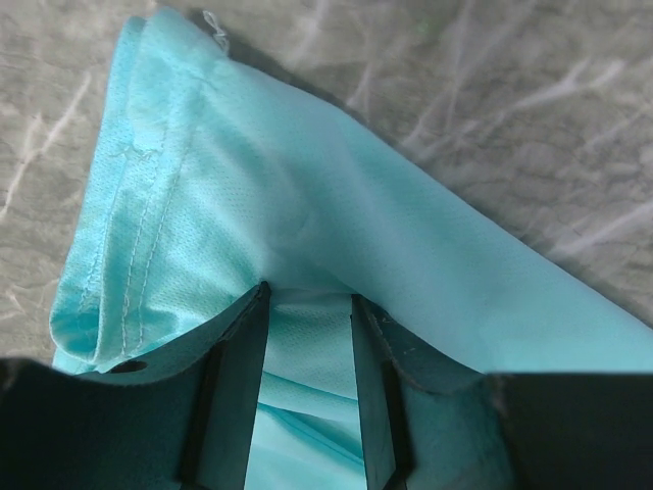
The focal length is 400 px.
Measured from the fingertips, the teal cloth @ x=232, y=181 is 5 cm away.
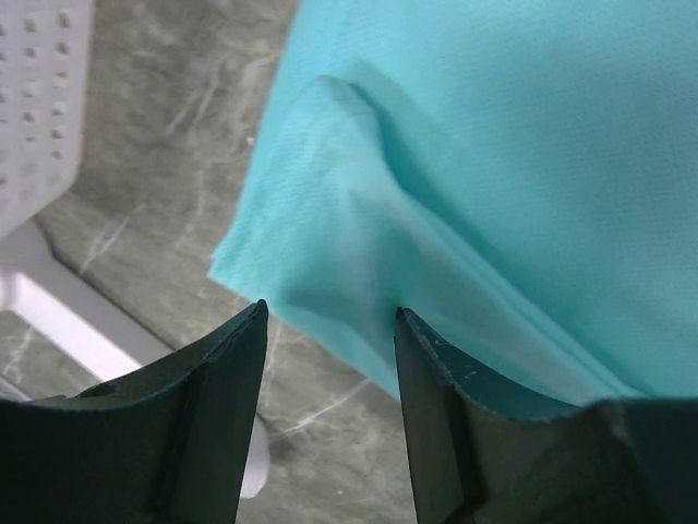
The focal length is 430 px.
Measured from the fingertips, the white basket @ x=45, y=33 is 13 cm away.
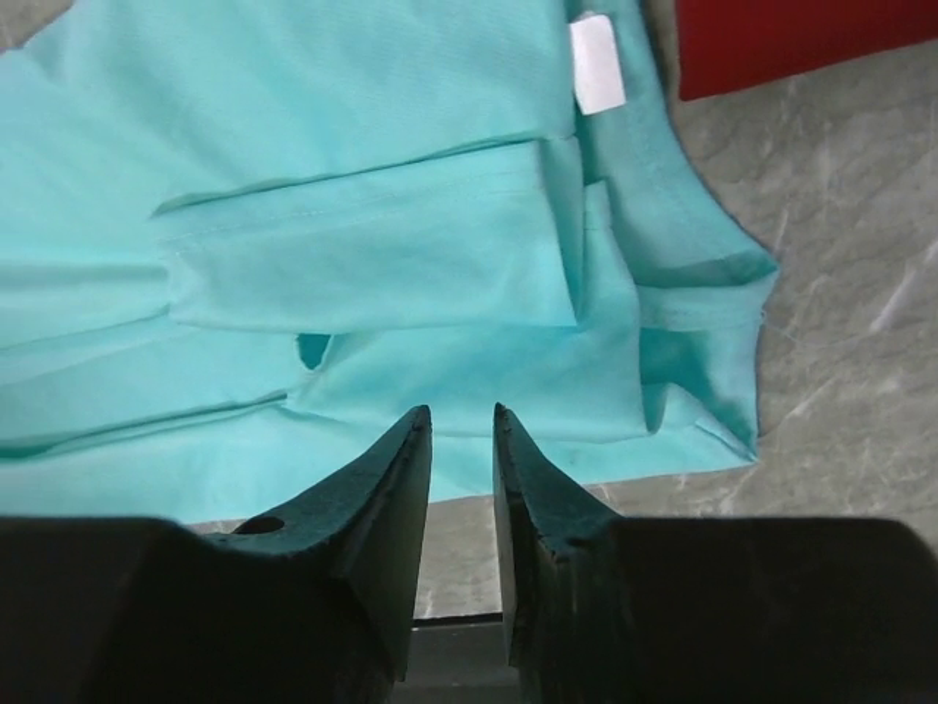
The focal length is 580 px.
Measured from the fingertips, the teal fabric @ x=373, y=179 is 10 cm away.
